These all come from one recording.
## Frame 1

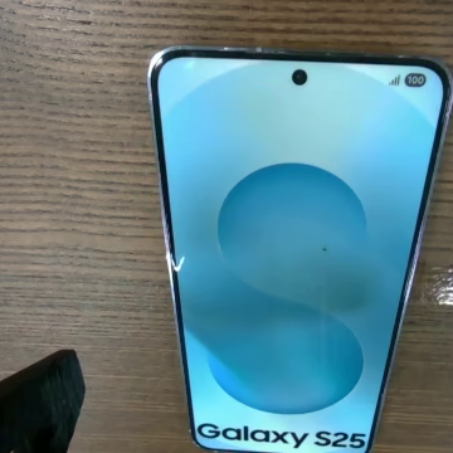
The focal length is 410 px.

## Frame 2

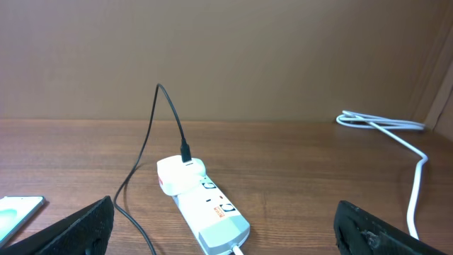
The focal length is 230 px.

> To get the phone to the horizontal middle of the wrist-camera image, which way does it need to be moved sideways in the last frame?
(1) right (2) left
1
